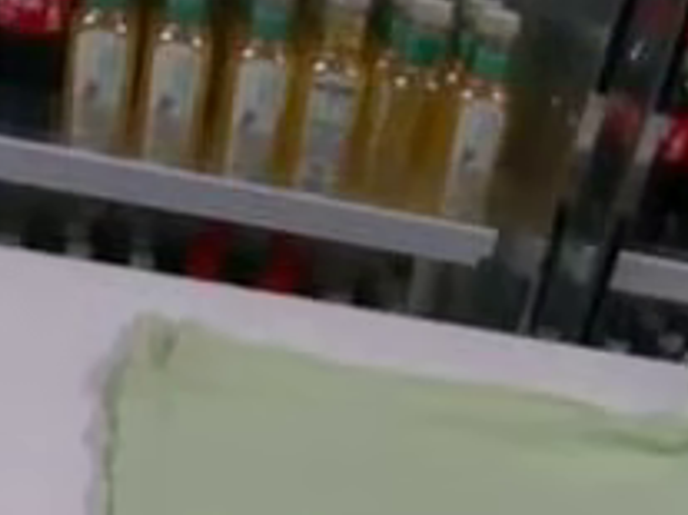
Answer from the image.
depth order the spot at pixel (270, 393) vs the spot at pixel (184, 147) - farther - the spot at pixel (184, 147)
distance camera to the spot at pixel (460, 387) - 52 centimetres
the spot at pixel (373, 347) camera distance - 56 centimetres
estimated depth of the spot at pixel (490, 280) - 110 centimetres
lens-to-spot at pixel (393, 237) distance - 108 centimetres
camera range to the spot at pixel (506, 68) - 108 centimetres
